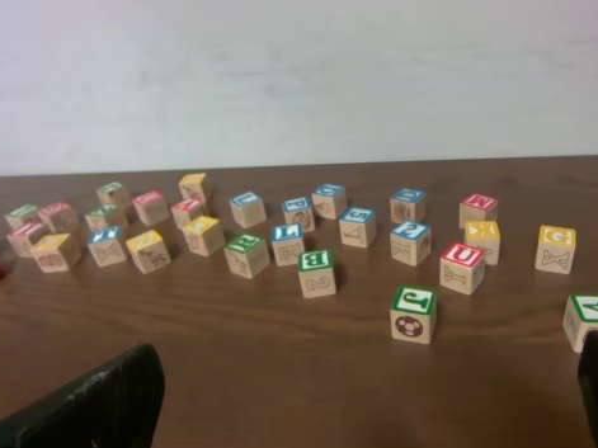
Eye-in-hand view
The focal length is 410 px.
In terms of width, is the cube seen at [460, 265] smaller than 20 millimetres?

no

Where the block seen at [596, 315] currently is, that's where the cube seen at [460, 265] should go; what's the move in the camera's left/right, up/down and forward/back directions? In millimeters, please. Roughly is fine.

right: 80, down: 29, back: 63

